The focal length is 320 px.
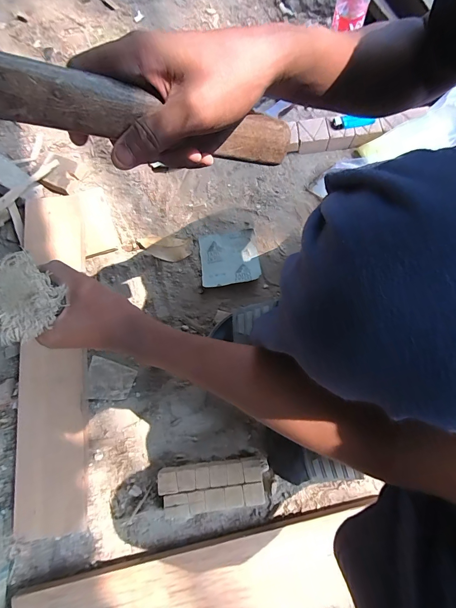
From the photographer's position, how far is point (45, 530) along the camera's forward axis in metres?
0.509

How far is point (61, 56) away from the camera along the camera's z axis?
29.45 inches

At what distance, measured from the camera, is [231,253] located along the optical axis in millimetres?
630

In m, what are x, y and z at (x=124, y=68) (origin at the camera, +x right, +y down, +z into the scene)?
(-0.059, -0.135, 0.177)

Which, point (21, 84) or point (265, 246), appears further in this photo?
point (265, 246)

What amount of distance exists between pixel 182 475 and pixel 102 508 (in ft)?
0.496

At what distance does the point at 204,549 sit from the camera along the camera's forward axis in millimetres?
503

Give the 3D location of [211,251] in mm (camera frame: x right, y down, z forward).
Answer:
(-33, -108, 634)

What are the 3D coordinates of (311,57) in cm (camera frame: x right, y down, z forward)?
(5.7, -16.8, 20.8)

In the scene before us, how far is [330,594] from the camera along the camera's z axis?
0.494 metres

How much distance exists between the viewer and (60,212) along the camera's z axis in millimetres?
632

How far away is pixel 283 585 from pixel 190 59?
2.107 ft

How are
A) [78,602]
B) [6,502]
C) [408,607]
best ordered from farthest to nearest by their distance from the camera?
[6,502]
[78,602]
[408,607]

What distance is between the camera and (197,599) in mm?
487

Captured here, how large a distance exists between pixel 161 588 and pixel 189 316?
1.351 ft

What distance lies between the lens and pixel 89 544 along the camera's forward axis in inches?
21.34

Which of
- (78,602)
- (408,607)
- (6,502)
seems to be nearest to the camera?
(408,607)

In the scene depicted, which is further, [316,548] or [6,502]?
[6,502]

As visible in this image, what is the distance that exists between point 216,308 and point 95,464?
332mm

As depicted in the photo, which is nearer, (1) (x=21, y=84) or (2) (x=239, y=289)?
(1) (x=21, y=84)

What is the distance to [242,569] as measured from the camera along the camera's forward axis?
0.495 meters

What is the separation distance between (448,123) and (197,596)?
2.778 ft

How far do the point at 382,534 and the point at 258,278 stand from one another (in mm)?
407
